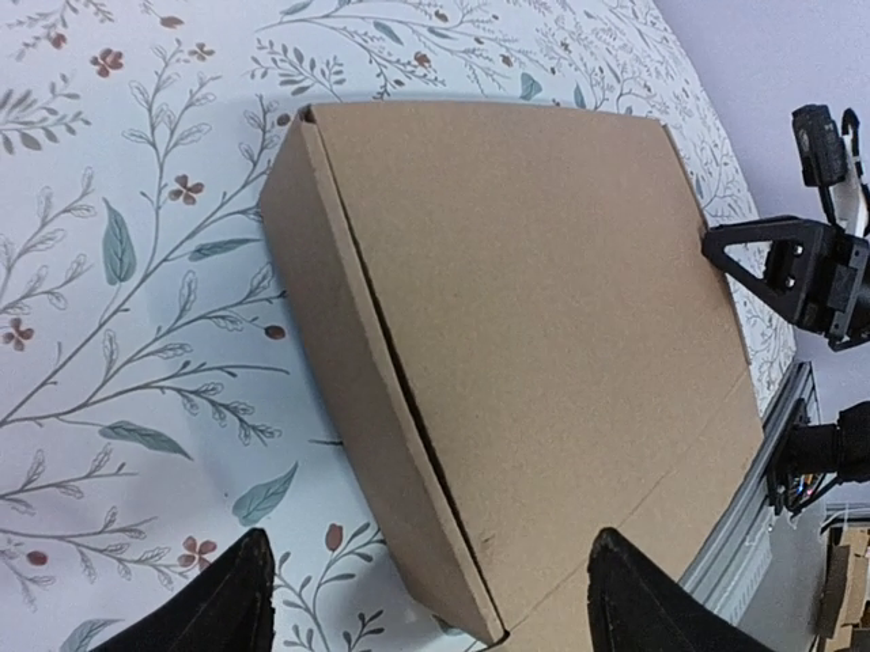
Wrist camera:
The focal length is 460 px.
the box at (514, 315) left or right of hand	right
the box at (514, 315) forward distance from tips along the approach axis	83 millimeters
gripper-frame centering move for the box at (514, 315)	right by 28 millimeters; up by 21 millimeters
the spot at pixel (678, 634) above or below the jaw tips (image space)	below
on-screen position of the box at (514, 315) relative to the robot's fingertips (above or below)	above
